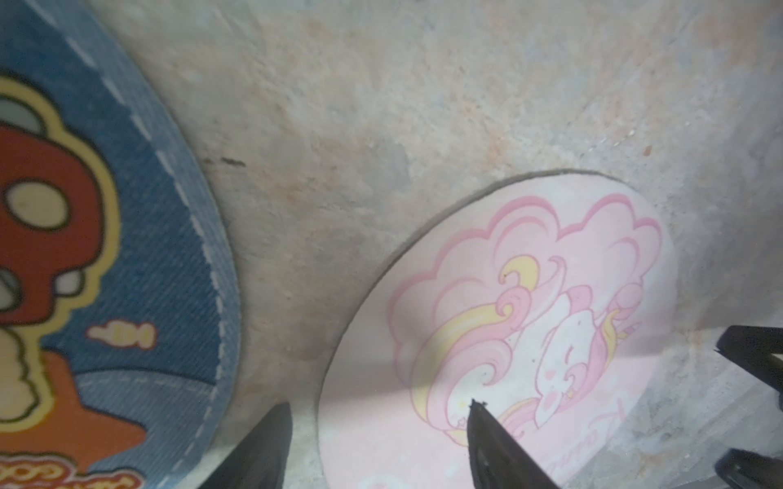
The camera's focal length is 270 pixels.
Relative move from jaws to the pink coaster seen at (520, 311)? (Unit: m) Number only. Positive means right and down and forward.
0.054, -0.020, 0.024

